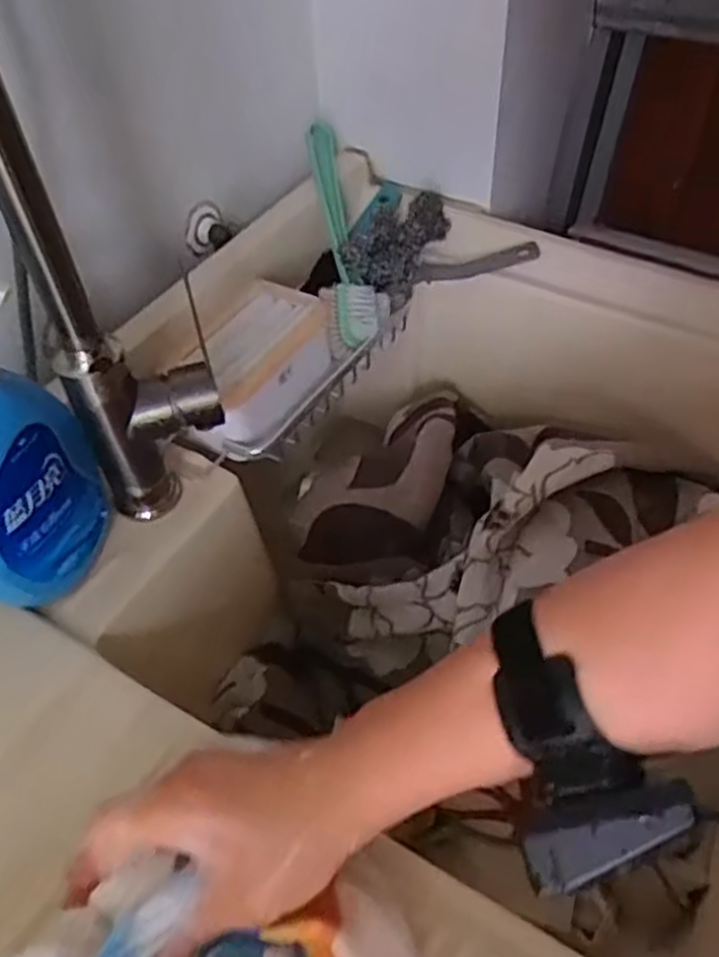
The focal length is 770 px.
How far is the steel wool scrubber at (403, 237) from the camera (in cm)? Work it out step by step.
Edges: (428, 190), (368, 286)
Physical size across the line of sight ≈ 9.5 cm
Size in pixels = √((428 − 368)² + (286 − 190)²) = 113 px
Distance = focal length × physical size ÷ size in pixels = 770 × 9.5 ÷ 113 = 64.7 cm
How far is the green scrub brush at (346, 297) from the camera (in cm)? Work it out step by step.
Edges: (321, 121), (346, 358)
Physical size across the line of sight ≈ 20.1 cm
Size in pixels = √((346 − 321)² + (358 − 121)²) = 238 px
Distance = focal length × physical size ÷ size in pixels = 770 × 20.1 ÷ 238 = 65.0 cm
